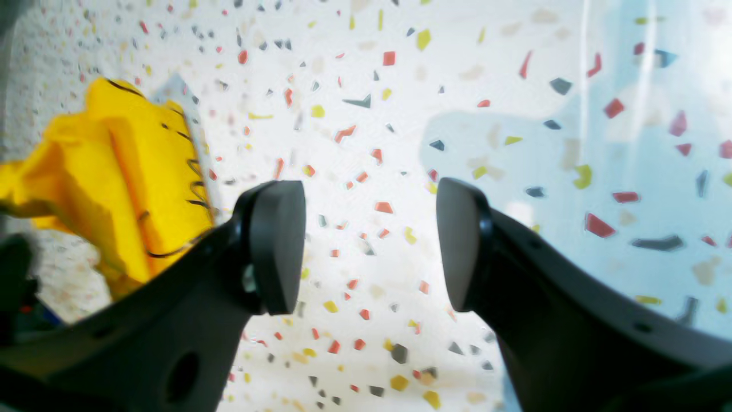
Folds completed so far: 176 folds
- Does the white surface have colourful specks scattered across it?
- Yes, it is covered in colourful specks.
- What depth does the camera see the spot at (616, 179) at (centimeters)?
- ~16.3 centimetres
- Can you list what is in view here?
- I can see two black gripper fingers, a yellow cloth-like item and a white speckled surface.
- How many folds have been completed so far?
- So far, 176 folds have been completed.
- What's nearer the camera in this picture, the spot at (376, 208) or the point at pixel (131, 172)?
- the spot at (376, 208)
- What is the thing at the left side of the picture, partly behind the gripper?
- A folded yellow cloth-like item
